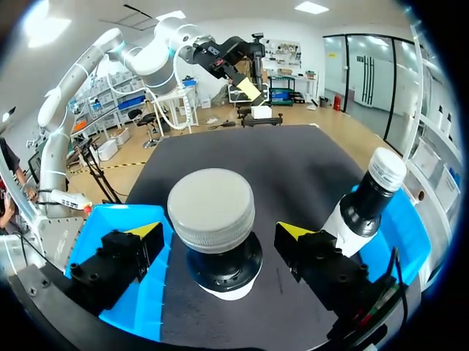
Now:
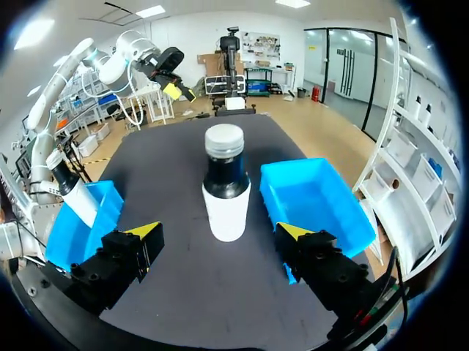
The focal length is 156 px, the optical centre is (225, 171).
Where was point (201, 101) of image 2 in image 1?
[225, 109]
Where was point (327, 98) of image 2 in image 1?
[348, 107]
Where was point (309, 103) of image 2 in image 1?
[331, 112]
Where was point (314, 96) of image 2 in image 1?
[336, 105]
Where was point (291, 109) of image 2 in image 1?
[314, 118]
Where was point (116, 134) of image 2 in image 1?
[137, 140]
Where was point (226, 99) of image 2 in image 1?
[253, 108]
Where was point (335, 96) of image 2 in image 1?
[355, 104]
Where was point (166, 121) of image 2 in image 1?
[191, 129]
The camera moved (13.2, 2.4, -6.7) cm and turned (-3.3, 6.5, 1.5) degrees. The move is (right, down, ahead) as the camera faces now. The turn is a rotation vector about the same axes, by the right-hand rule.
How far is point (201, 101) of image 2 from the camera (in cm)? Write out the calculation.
Match in image 1: (225, 109)
Lens distortion: too large to triangulate
Depth ≈ 336.6 cm
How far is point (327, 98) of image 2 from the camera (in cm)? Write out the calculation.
Match in image 1: (348, 107)
Lens distortion: too large to triangulate
Depth ≈ 316.5 cm
